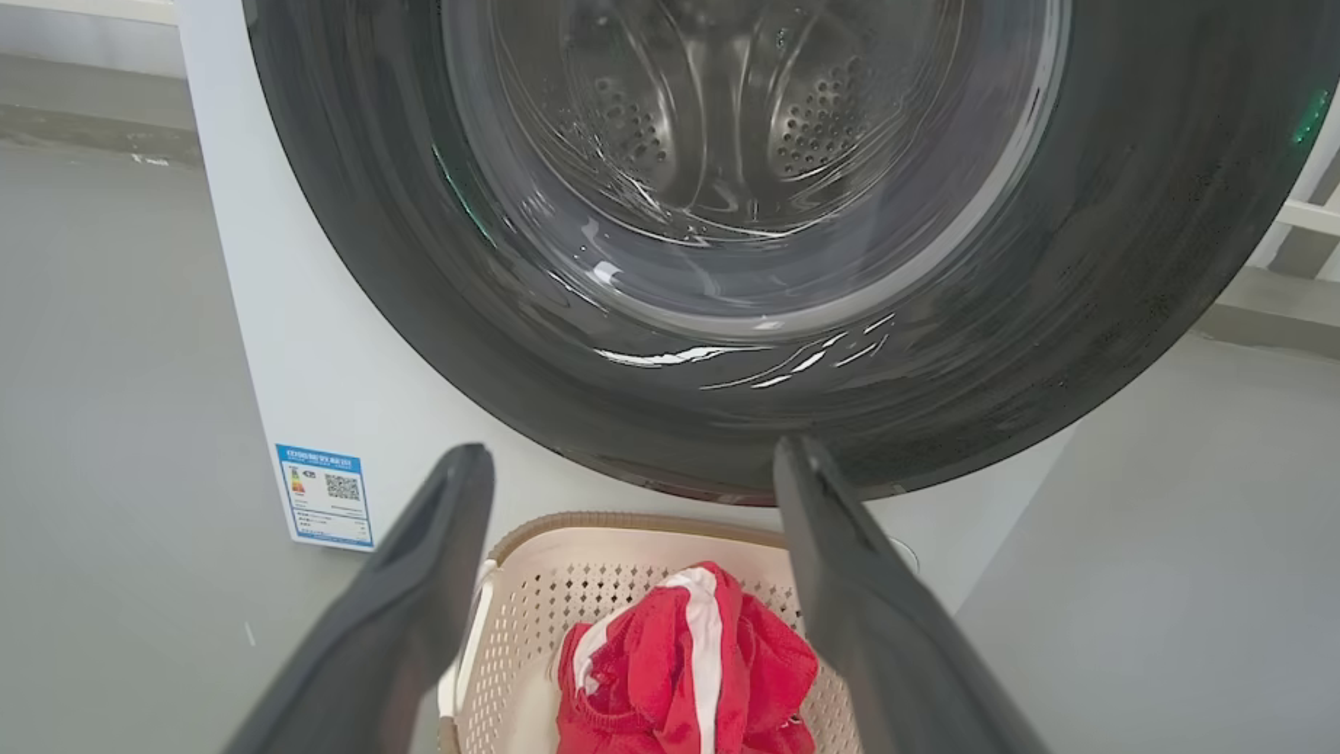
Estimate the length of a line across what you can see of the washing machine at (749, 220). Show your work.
Real size ≈ 56.0 cm
Endpoints: (217, 220), (1270, 220)
Size in the image = 1270 - 217 = 1053 px
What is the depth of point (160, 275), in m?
0.96
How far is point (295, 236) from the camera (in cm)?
44.9
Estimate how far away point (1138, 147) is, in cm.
32.6
